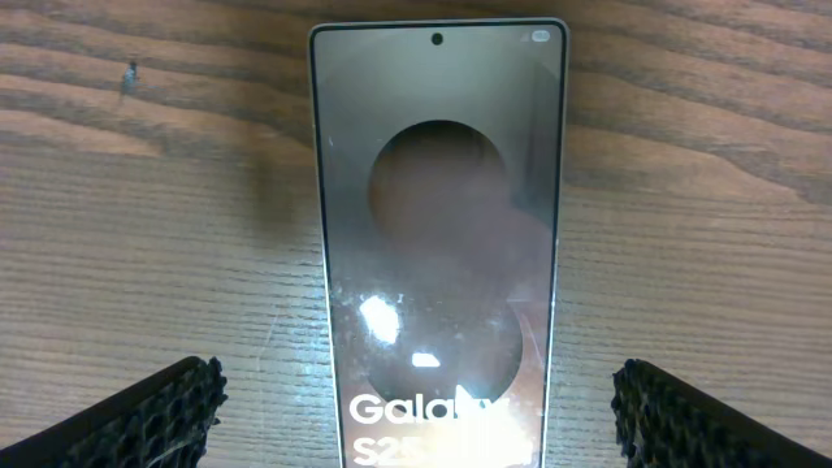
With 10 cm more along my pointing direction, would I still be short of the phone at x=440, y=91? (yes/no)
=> no
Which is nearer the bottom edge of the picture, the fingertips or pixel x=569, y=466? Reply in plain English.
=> Pixel x=569, y=466 is nearer the bottom of the picture than the fingertips.
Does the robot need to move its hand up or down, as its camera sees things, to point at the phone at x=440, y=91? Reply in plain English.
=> Direction: up.
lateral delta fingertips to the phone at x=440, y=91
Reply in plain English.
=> Probably 0.7 cm to the right.
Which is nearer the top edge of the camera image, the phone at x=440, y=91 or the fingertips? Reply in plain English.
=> The phone at x=440, y=91 is closer to the top edge than the fingertips.
